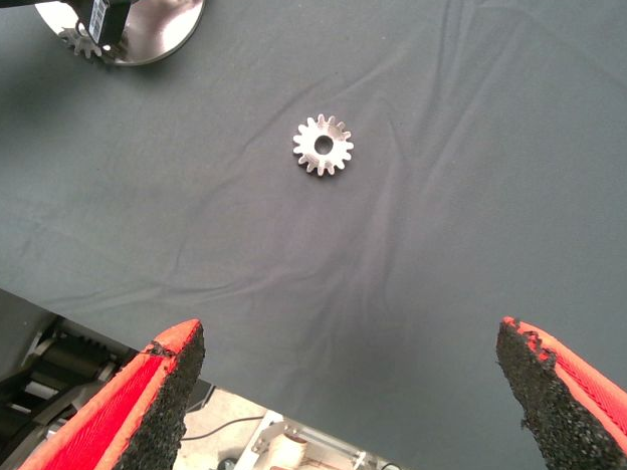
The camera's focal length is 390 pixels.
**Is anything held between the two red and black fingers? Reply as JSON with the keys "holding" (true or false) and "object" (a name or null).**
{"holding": false, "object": null}

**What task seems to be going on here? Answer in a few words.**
Probably picking up or sorting gears

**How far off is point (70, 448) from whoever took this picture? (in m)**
Roughly 0.064 m

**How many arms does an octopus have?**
An octopus has eight arms.

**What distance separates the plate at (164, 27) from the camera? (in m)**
Roughly 0.317 m

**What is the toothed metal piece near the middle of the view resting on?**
It is resting on a dark grey cloth.

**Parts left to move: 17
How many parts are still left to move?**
17 parts

